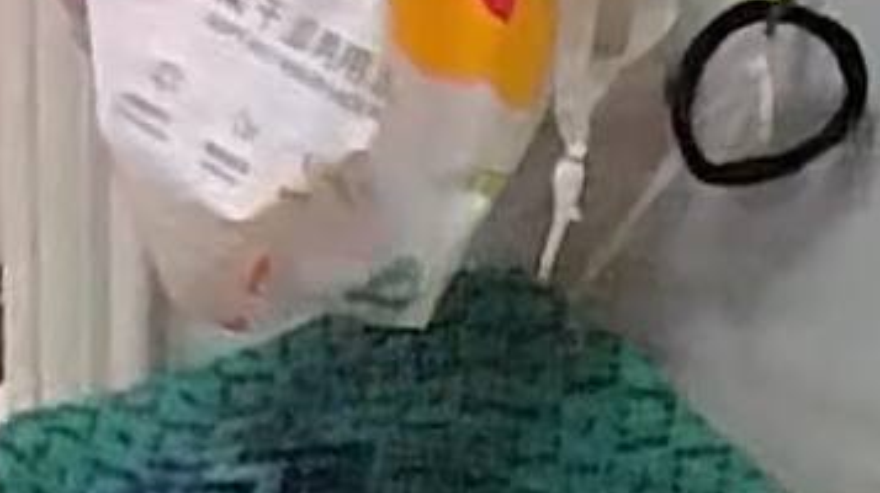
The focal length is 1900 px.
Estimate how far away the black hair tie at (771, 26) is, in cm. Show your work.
Edges: (666, 90), (869, 90)
Real size ~ 5.5 cm
Size in pixels = 869 - 666 = 203 px
Depth = focal length * real size / size in pixels = 1900 * 5.5 / 203 = 51.5 cm
